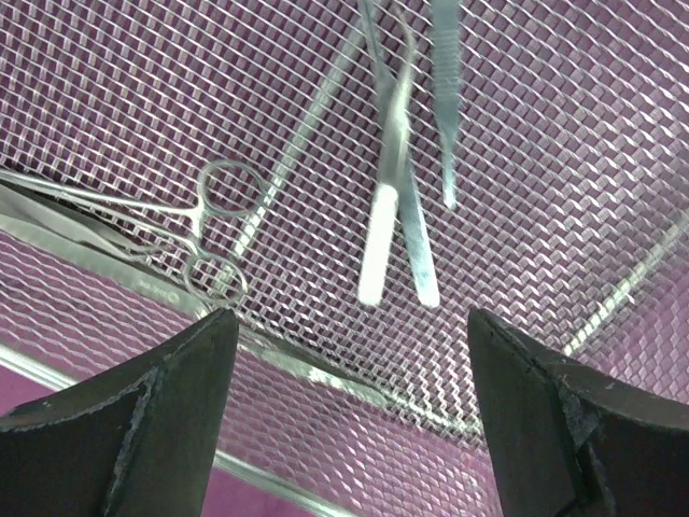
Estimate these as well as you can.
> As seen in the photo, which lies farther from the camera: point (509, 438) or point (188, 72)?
point (188, 72)
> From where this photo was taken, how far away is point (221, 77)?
18.1 centimeters
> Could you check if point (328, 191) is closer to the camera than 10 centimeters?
no
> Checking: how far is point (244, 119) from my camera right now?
18.7 centimeters
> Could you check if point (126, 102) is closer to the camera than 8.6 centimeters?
no
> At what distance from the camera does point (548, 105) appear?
17.8 centimeters
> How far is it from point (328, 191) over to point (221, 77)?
6.1 centimeters
